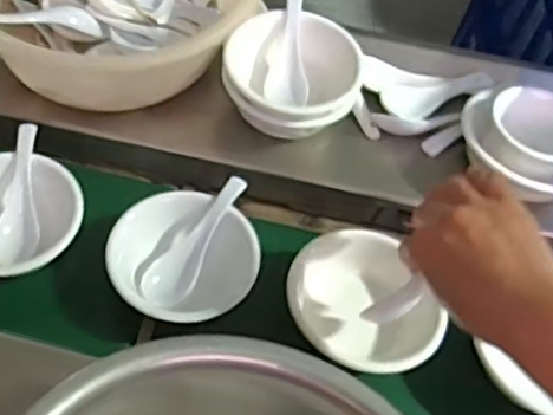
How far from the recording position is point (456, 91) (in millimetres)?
644

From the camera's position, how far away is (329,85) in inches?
23.30

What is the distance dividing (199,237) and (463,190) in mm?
197

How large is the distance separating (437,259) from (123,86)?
0.909 ft

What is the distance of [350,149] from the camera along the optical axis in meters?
0.627

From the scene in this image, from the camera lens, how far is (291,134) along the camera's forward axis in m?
0.582

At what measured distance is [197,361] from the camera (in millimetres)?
374

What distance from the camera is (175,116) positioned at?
61.5 centimetres

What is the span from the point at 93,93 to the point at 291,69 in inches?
6.61

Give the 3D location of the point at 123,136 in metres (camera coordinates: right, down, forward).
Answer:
(-0.138, -0.063, 0.599)

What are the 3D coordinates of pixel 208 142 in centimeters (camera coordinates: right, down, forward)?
(-6.5, -5.9, 62.0)

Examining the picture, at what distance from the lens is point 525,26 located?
4.279ft

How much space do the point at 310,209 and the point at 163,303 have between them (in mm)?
167

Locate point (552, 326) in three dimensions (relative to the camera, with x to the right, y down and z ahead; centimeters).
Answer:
(13.1, 5.8, 35.9)

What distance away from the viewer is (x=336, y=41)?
1.949ft

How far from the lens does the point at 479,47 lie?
150.9 cm
